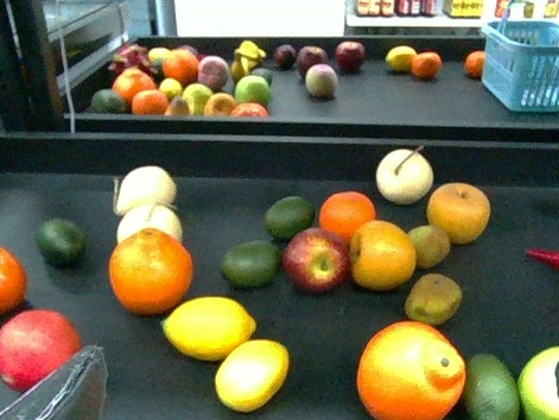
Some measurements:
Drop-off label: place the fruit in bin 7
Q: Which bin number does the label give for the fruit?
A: Bin 7
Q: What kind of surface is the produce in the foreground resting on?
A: It is spread out on a flat, dark surface with a raised edge at the back.
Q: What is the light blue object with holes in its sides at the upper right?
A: A plastic basket
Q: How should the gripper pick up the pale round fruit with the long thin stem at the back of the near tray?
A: Grip it gently around its rounded sides and avoid pulling on the stem.
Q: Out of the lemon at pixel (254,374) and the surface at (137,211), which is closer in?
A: the lemon at pixel (254,374)
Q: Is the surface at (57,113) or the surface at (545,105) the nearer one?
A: the surface at (57,113)
